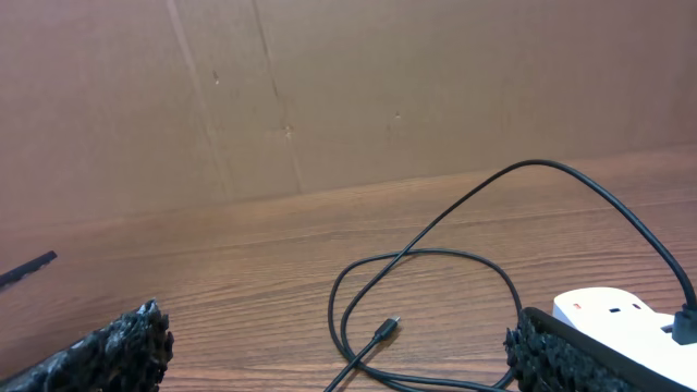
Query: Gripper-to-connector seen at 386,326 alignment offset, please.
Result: Right 3.6 cm; down 17.0 cm.
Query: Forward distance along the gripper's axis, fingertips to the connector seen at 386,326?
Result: 17.0 cm.
